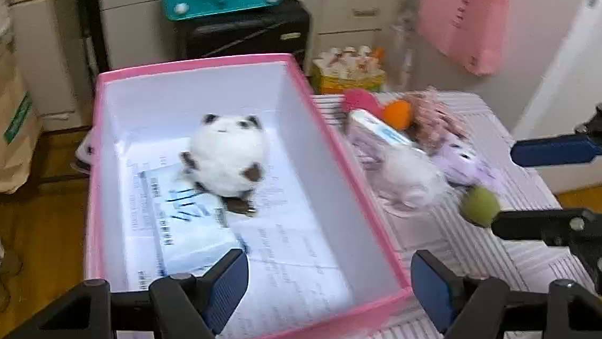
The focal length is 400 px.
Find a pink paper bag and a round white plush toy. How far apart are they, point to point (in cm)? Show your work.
Pink paper bag: at (464, 5), depth ≈ 99.7 cm
Round white plush toy: at (225, 159), depth ≈ 33.0 cm
Offset across the image ≈ 65.2 cm
Depth offset = 99.7 − 33.0 = 66.7 cm
Distance = √(offset across the image² + depth offset²) = √(65.2² + 66.7²) = 93.3 cm
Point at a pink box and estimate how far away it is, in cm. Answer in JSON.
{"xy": [301, 307], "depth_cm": 33.0}
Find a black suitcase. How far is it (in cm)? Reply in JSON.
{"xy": [269, 29], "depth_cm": 93.2}
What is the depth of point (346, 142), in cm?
48.7
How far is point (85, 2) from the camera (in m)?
0.95
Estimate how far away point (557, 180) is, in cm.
132.4
